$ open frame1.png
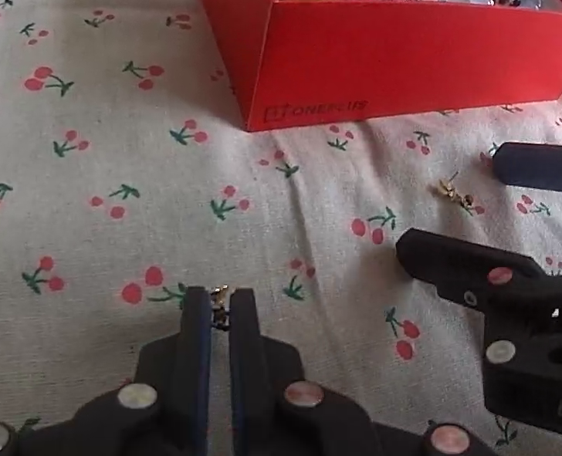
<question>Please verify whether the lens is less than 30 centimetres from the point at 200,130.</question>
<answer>yes</answer>
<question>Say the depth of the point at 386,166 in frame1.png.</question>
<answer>Maybe 17.3 centimetres.</answer>
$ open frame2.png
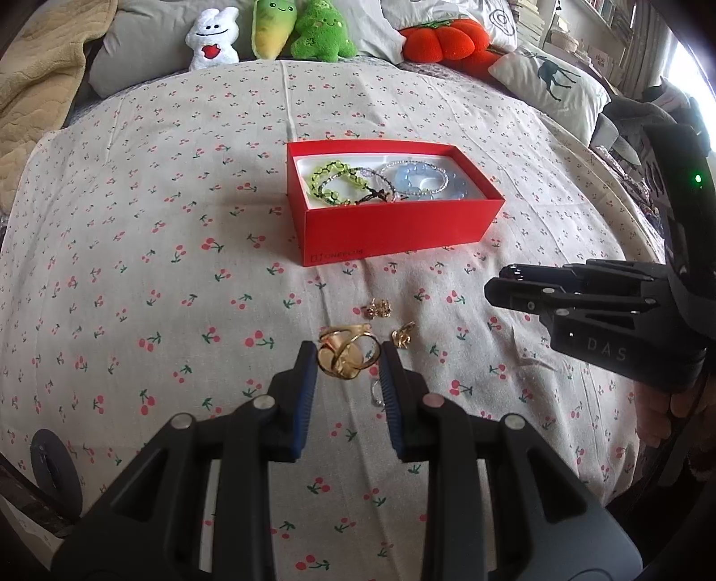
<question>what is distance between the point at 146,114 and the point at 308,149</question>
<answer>They're about 32.5 centimetres apart.</answer>
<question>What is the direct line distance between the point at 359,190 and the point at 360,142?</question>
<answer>Just about 5.6 centimetres.</answer>
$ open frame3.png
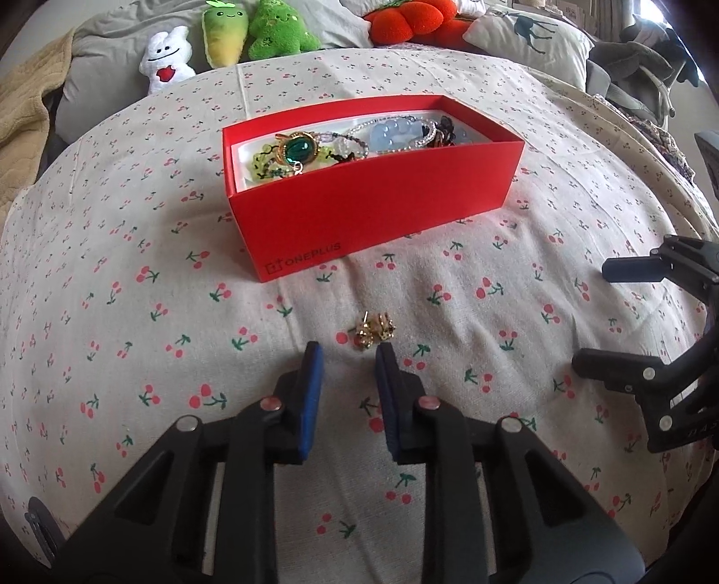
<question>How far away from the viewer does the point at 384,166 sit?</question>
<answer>Roughly 11.7 centimetres.</answer>
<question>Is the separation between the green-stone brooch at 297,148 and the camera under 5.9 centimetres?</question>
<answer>no</answer>
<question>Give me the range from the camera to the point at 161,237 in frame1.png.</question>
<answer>I'd estimate 13.8 centimetres.</answer>
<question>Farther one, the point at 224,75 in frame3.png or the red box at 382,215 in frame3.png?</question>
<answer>The point at 224,75 in frame3.png.</answer>
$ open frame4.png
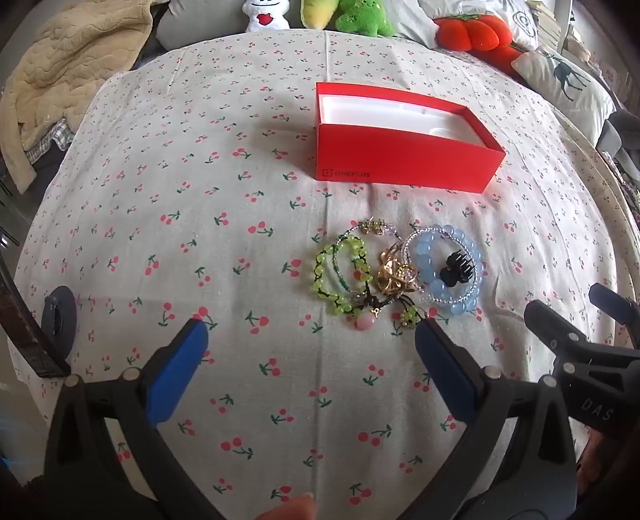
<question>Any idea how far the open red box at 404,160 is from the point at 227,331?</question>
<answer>Straight line: 18.4 centimetres.</answer>
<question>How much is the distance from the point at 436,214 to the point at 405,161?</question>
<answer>It's about 5.3 centimetres.</answer>
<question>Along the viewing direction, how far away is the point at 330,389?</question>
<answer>I'd say 12.1 centimetres.</answer>
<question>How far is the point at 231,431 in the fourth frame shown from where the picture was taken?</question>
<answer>Estimated at 10.7 centimetres.</answer>
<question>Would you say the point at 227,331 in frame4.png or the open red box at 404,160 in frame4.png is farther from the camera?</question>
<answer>The open red box at 404,160 in frame4.png is farther.</answer>
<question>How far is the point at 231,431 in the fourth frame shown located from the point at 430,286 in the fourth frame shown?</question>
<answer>Close to 15.9 centimetres.</answer>
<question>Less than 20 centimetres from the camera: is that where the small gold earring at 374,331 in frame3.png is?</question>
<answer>yes</answer>
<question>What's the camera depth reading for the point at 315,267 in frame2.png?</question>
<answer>Close to 20.8 centimetres.</answer>
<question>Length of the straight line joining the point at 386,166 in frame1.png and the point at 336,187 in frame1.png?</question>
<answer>About 2.4 centimetres apart.</answer>
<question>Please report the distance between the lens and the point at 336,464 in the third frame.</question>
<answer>It's 8.9 centimetres away.</answer>
